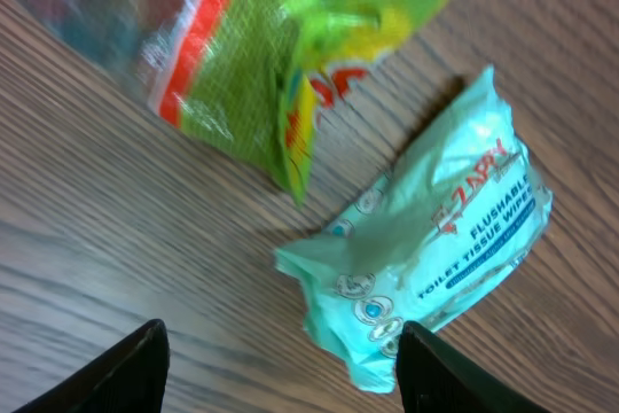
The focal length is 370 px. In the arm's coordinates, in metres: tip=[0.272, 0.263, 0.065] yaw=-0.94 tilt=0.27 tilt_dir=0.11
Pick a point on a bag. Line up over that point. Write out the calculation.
Bag: at (425, 244)
Going straight down, the gripper lands at: (259, 250)
Error right in the image ~ 0.054 m
Error up in the image ~ 0.014 m
Image right, in the arm's axes = (cos(yaw), sin(yaw)) = (cos(-0.94), sin(-0.94)) = (0.590, -0.808)
Image up, in the arm's axes = (-sin(yaw), cos(yaw)) = (0.808, 0.590)
Move = error right * image right + error up * image up = 0.054 * (0.590, -0.808) + 0.014 * (0.808, 0.590) = (0.043, -0.035) m
New position = tip + move = (0.272, 0.263) + (0.043, -0.035) = (0.315, 0.228) m
Distance to move = sqrt(0.043**2 + (-0.035)**2) = 0.055 m
Lined up to begin with (within 0.02 m)? 0.055 >= 0.02, so no
